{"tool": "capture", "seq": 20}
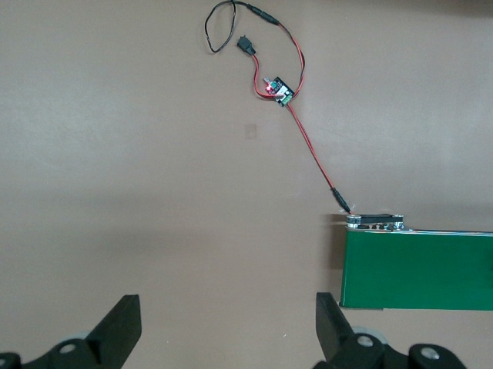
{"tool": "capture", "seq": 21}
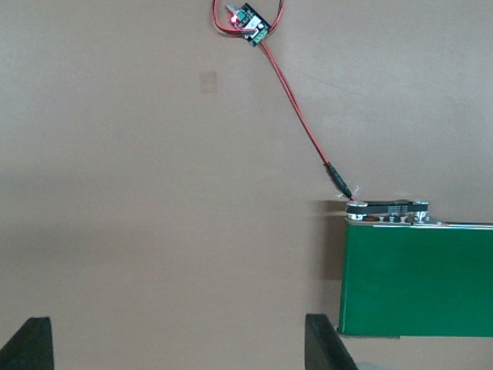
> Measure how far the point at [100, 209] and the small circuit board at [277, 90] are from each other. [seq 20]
Approximately 423 millimetres
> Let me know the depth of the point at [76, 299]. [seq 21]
Approximately 606 millimetres
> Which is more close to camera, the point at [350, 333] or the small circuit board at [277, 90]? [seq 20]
The point at [350, 333]
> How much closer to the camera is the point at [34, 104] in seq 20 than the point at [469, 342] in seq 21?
124 millimetres
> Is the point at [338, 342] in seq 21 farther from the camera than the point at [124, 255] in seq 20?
No
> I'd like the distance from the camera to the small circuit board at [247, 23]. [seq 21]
Approximately 565 millimetres
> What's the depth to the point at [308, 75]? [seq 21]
Approximately 595 millimetres
